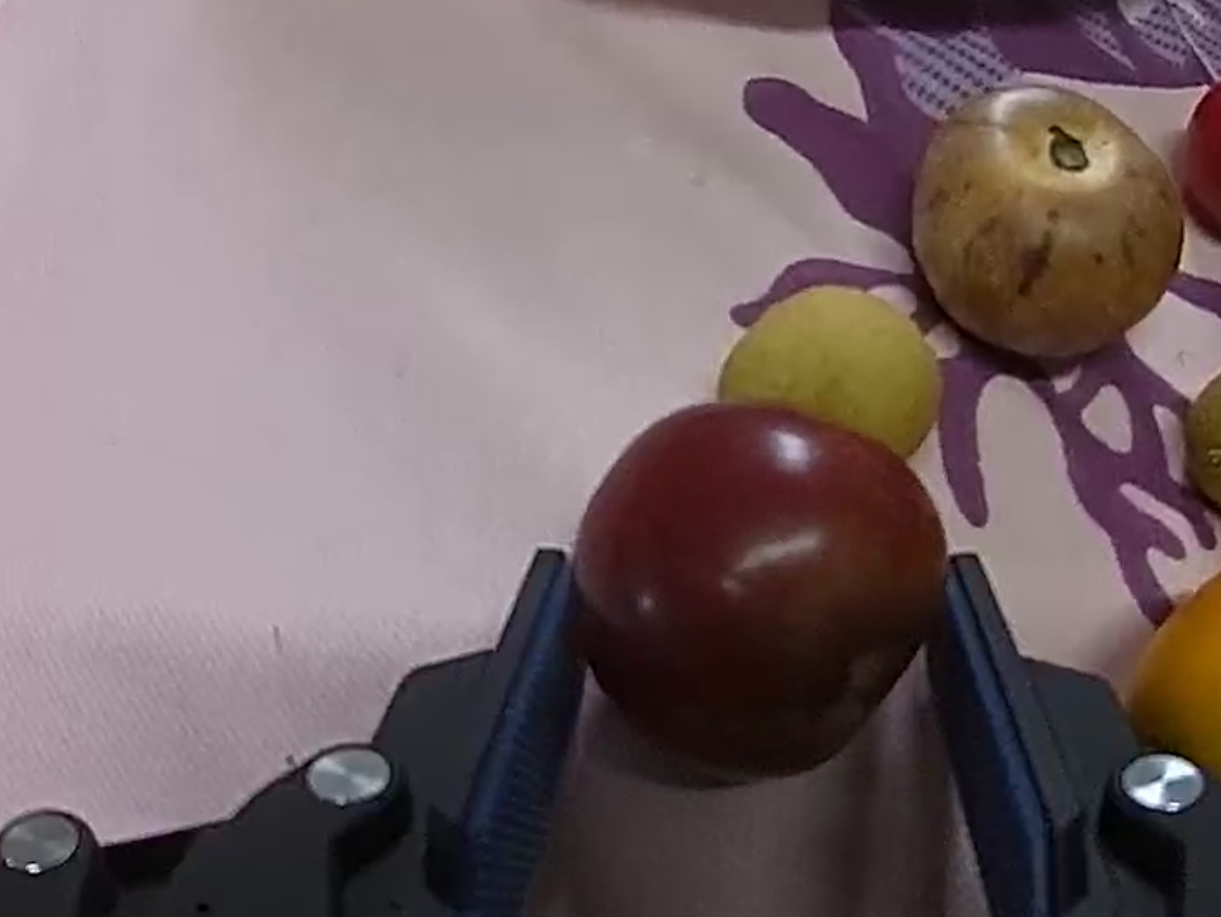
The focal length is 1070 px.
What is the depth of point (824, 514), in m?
0.098
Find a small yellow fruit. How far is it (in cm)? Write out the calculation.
Location: (832, 355)
Edges: (746, 332), (939, 391)
Span in pixels = sqrt((939 - 746)**2 + (391 - 332)**2) = 202 px
Real span ~ 2.6 cm
Distance = focal length * real span / span in pixels = 1070 * 2.6 / 202 = 13.8 cm
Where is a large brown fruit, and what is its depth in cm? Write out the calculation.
Location: (1043, 215)
Edges: (941, 124), (1138, 321)
Span in pixels = sqrt((1138 - 941)**2 + (321 - 124)**2) = 279 px
Real span ~ 3.9 cm
Distance = focal length * real span / span in pixels = 1070 * 3.9 / 279 = 15.0 cm
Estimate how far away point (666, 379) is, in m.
0.147
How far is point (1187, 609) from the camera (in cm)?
11.1
